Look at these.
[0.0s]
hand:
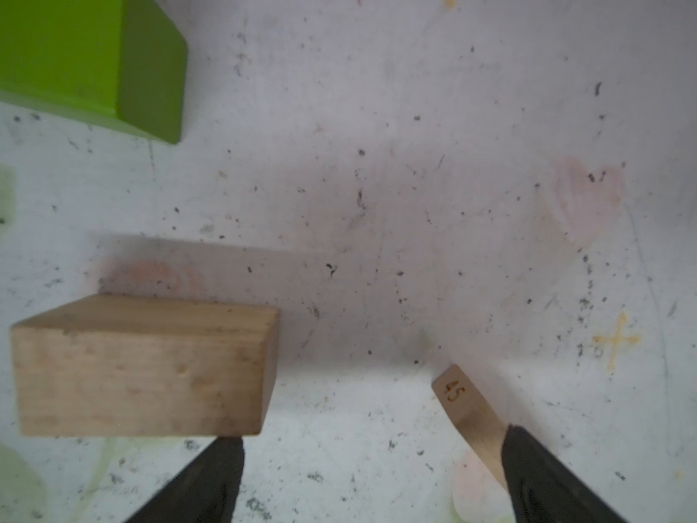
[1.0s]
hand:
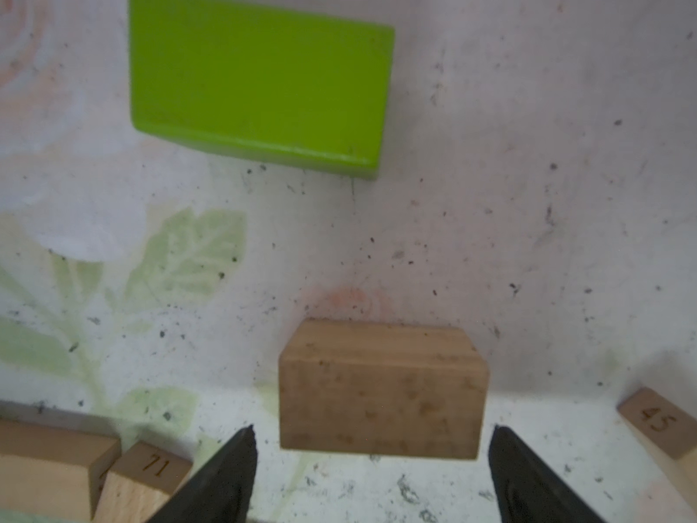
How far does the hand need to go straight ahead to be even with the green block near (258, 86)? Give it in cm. 1.8
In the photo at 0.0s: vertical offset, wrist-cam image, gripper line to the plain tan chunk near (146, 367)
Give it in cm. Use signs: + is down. -2.8
